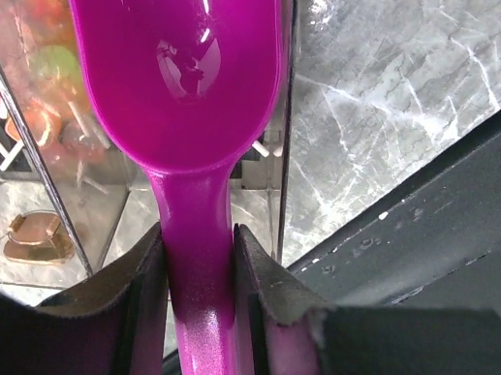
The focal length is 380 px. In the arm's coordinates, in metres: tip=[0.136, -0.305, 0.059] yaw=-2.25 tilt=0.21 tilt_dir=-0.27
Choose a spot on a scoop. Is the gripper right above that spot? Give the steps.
Scoop: pixel (179, 30)
Where the gripper would land: (205, 230)
Offset right in the image: about -0.006 m
Offset up in the image: about 0.075 m
Image right, in the arm's axes = (cos(yaw), sin(yaw)) = (cos(-2.25), sin(-2.25)) = (-0.628, -0.778)
Image up, in the arm's axes = (-sin(yaw), cos(yaw)) = (0.778, -0.628)
Move = offset right * image right + offset up * image up = -0.006 * (-0.628, -0.778) + 0.075 * (0.778, -0.628) = (0.062, -0.042) m
Target = tip + move = (0.136, -0.305) + (0.062, -0.042) = (0.198, -0.347) m
Distance to move = sqrt(0.062^2 + (-0.042)^2) = 0.075 m
Lined up (within 0.02 m)? 0.075 >= 0.02, so no
